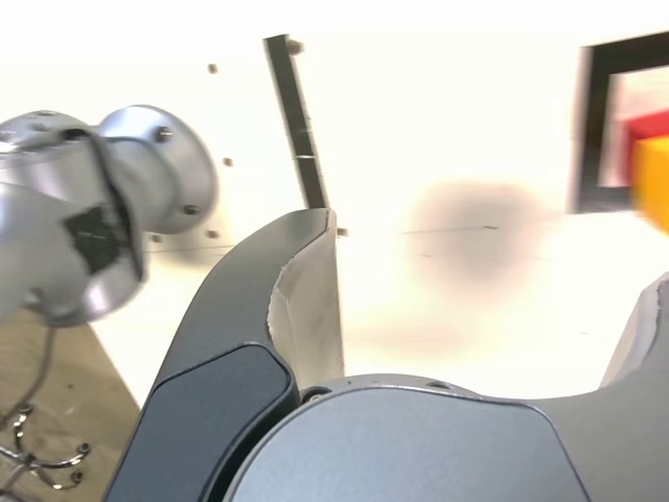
The point at [221, 413] is how far from the camera (mm)?
Answer: approximately 64 millimeters
The point at [241, 146] is how far from the camera (mm)?
Answer: approximately 309 millimeters
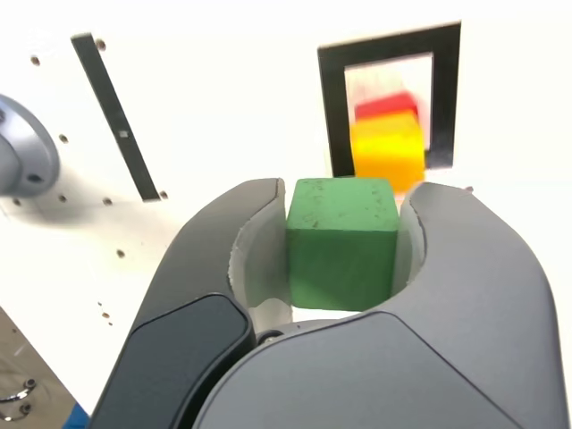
The point at [157, 82] is how far from the camera (mm)?
Answer: approximately 284 millimeters
The point at [163, 27] is how far from the camera (mm)?
Answer: approximately 261 millimeters
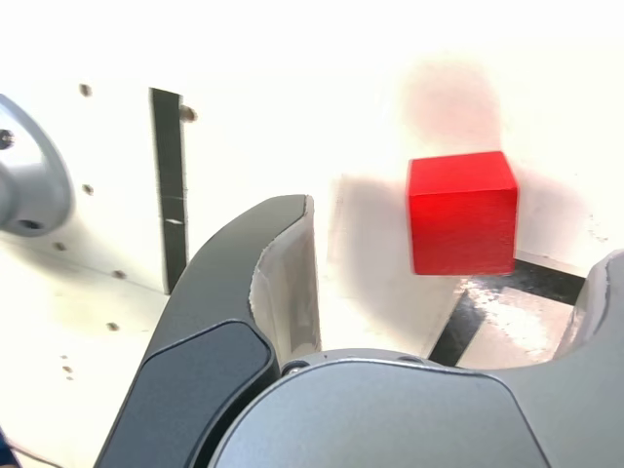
The point at [229, 198] is how far from the camera (mm)?
Answer: approximately 223 millimeters
The point at [189, 56] is how far from the camera (mm)?
Answer: approximately 186 millimeters
